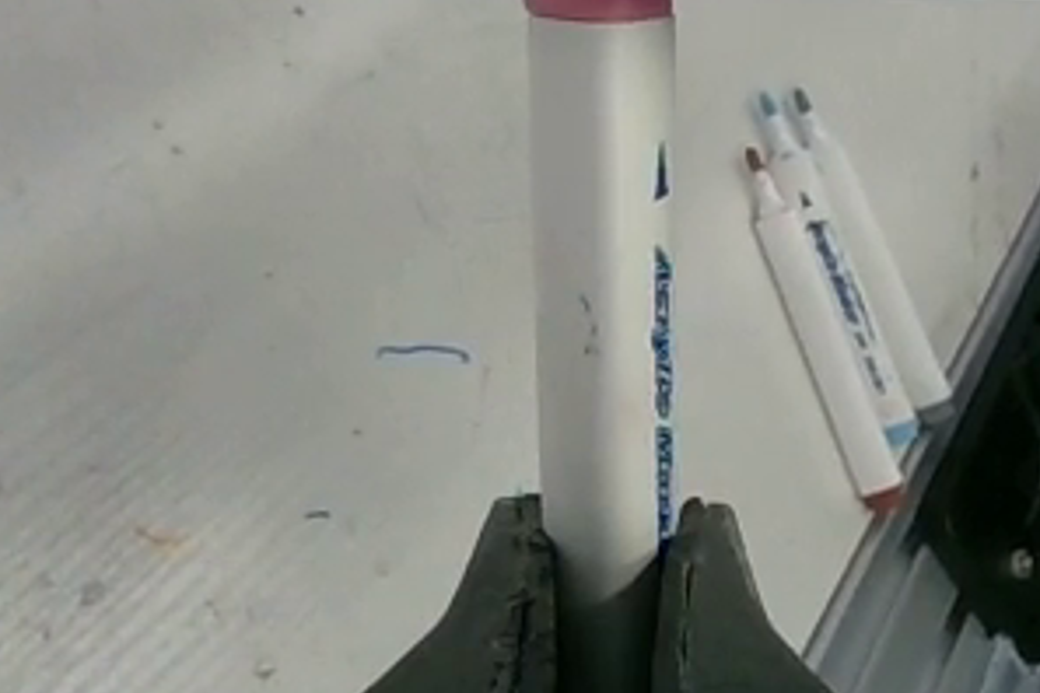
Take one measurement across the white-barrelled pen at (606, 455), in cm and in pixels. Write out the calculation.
Actual span ~ 1.1 cm
Edges: (542, 457), (672, 454)
Span in pixels = sqrt((672 - 542)**2 + (457 - 454)**2) = 130 px
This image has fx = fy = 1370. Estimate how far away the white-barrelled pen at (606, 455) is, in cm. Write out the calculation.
Distance from the camera = focal length * actual span / span in pixels = 1370 * 1.1 / 130 = 11.6 cm
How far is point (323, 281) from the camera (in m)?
0.284
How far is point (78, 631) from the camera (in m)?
0.232
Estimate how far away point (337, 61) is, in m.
0.299
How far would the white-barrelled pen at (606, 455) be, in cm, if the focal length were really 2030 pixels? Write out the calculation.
Distance from the camera = focal length * actual span / span in pixels = 2030 * 1.1 / 130 = 17.2 cm
